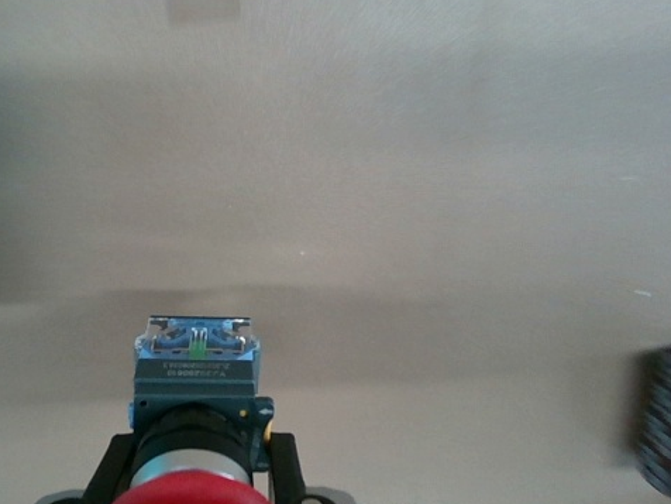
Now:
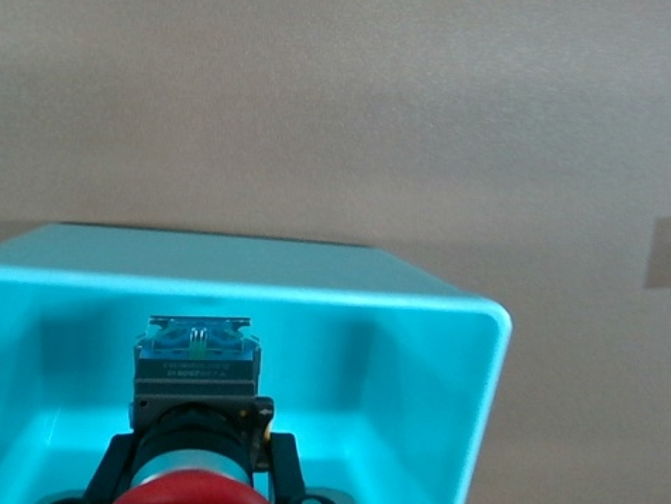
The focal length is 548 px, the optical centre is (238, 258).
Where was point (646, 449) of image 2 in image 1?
[251, 243]
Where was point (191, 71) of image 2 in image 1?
out of view
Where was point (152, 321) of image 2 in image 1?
moved
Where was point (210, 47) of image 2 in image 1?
out of view
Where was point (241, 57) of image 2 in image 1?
out of view
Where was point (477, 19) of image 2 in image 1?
out of view
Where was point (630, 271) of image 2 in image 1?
[148, 3]
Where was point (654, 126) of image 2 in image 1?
out of view
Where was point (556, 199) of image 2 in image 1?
out of view
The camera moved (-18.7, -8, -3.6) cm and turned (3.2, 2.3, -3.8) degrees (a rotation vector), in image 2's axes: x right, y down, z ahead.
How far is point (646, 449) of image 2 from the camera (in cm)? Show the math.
In image 1: (251, 243)
Lens distortion: small
Corrected for the turn = (251, 243) rotated by (-3.2, -2.3, 3.8) degrees = (229, 274)
Parallax in x = 229 - 646 = -417 px
Pixels from centre = 229 - 238 = -9 px
Depth = (focal length * move right - pixels from centre * move ahead) / parallax = (548 * (-18.7) - (-9) * (-3.6)) / (-417) = (-10247.6 - 32.4) / (-417) = -10280 / (-417) = 24.7 cm
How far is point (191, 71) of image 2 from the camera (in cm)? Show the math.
In image 1: out of view, so can't triangulate
Estimated depth ~ 18.3 cm
